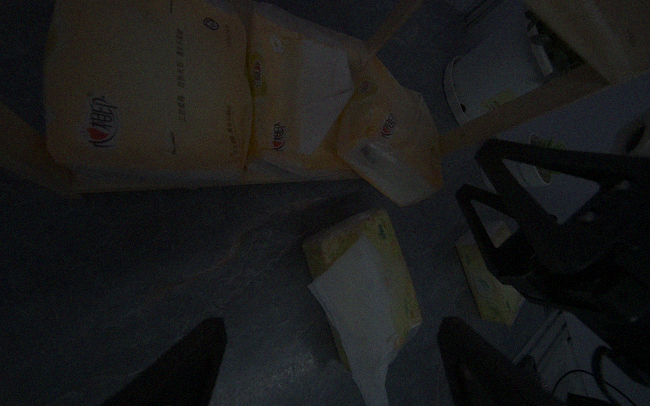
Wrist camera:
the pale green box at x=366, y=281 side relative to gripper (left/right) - Right
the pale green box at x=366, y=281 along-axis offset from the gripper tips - 0.09 m
